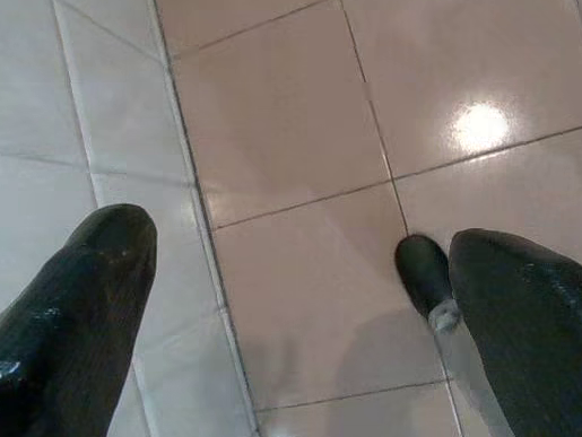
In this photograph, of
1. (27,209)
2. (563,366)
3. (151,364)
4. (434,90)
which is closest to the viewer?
(563,366)

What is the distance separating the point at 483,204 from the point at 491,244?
1.938 feet

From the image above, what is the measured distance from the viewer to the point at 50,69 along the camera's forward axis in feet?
1.410

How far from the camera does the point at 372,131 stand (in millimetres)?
665

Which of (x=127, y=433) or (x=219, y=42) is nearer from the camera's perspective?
(x=127, y=433)

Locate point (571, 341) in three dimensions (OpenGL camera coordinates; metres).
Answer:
(0.039, -0.017, -0.066)

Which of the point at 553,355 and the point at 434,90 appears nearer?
the point at 553,355

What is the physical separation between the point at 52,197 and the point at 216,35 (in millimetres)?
439

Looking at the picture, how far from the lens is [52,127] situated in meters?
0.411

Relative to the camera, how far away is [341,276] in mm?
674

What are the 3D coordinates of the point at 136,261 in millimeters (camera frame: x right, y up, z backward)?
(-28, -8, -84)

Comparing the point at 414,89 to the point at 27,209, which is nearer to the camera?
the point at 27,209

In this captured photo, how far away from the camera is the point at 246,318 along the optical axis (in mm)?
703

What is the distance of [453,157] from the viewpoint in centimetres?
64.2

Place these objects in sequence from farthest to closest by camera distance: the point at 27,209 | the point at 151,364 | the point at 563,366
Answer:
the point at 151,364 → the point at 27,209 → the point at 563,366

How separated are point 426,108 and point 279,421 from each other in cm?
50.1

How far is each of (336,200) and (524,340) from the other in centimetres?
60.3

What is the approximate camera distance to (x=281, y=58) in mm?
698

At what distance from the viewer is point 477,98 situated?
636 millimetres

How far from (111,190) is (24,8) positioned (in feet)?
0.611

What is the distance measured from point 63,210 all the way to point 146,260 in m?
0.349

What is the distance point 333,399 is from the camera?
675 millimetres

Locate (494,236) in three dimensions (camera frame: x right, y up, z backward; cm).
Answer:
(3.8, -0.3, -8.9)
